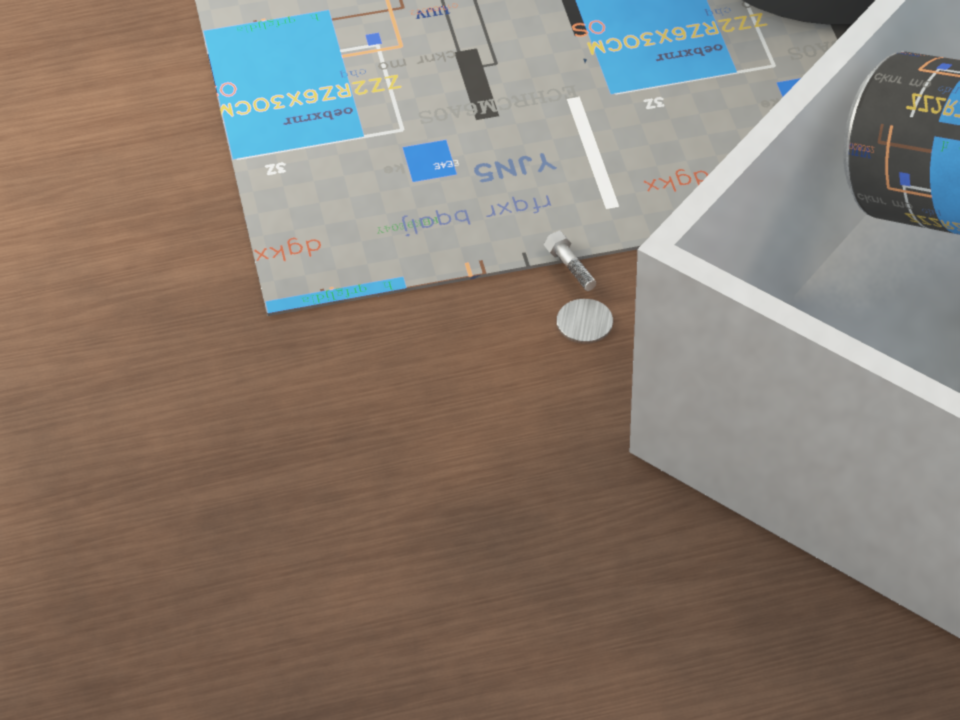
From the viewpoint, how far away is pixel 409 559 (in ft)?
3.270

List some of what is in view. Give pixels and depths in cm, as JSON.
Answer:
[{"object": "bolt", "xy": [569, 259], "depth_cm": 108.5}]

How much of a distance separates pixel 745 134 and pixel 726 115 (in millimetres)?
14

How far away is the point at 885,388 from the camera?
2.941 feet

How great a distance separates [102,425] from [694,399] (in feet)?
0.807

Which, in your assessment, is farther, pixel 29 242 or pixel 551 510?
pixel 29 242

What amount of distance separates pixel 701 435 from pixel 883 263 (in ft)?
0.488

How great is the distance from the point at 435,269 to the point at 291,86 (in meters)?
0.132

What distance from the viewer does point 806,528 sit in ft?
3.224

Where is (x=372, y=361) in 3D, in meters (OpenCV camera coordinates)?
(-0.045, 0.001, 1.063)

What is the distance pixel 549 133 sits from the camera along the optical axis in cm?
114.4

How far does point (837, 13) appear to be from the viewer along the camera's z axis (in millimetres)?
1176

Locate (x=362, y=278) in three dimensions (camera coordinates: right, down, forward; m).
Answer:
(-0.050, -0.035, 1.090)

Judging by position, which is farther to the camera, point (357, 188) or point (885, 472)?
point (357, 188)

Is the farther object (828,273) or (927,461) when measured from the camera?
(828,273)

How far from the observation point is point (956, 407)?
34.80 inches

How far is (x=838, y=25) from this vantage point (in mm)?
1186

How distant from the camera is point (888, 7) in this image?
3.335ft
